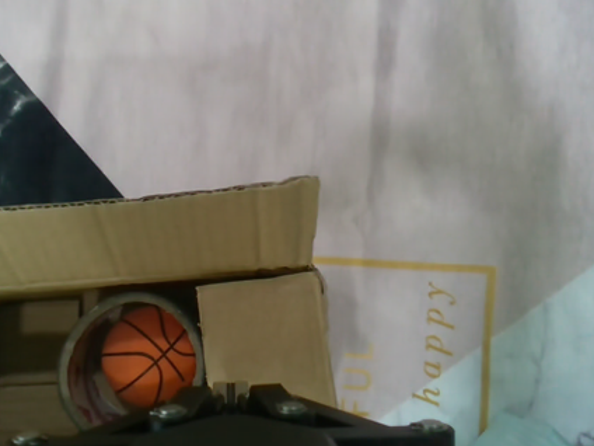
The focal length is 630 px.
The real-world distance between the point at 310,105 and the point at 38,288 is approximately 0.235 m.
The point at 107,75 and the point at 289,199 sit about 0.236 m from each other.
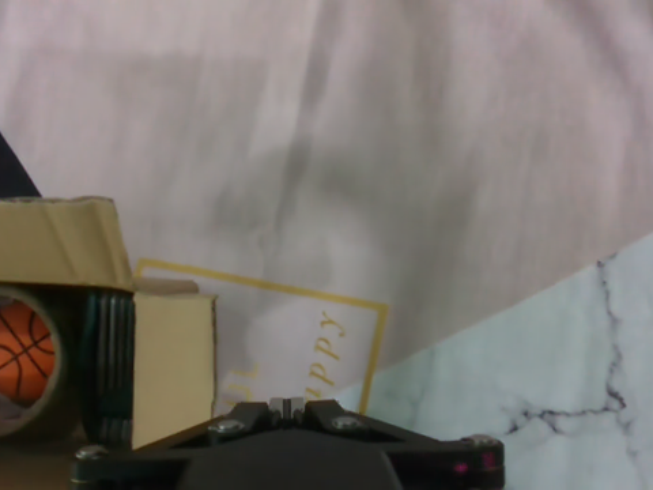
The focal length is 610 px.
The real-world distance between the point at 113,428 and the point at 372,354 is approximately 0.171 m.
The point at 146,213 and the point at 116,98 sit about 0.082 m from each other.
